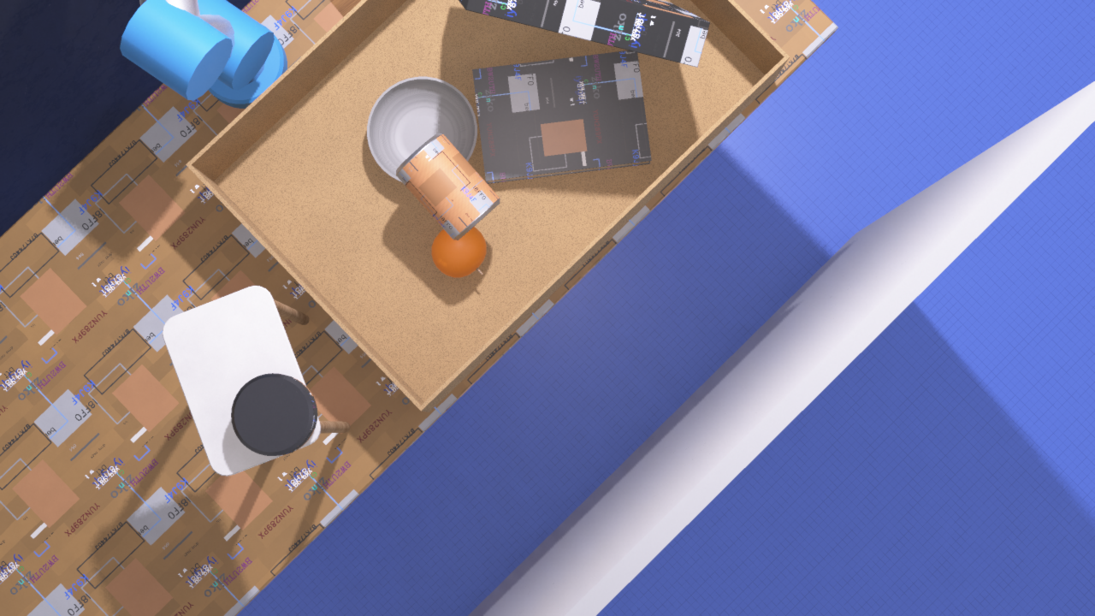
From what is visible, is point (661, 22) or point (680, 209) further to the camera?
point (680, 209)

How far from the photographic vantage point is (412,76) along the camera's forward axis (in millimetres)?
1866

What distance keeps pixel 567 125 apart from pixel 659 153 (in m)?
0.122

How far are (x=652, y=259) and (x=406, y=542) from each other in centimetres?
65.2

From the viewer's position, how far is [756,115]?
103.40 inches

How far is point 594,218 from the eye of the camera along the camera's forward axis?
1.851 m

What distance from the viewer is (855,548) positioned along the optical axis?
8.414ft

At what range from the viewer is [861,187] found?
2616 mm

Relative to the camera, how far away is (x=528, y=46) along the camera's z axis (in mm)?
1869

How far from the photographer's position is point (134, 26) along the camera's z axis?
1587 millimetres

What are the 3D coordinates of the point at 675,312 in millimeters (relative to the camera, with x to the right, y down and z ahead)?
(224, 8, 2598)

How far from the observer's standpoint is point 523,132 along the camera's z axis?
1837 mm

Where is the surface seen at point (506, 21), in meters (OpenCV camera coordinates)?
(-0.051, -0.361, 1.871)

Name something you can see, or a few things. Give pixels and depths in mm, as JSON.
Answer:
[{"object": "can", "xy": [274, 414], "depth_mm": 1521}]

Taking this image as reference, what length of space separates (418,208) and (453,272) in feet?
0.361

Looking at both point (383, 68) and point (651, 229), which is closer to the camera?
point (383, 68)

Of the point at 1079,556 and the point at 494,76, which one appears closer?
the point at 494,76

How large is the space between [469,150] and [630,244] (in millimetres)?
820
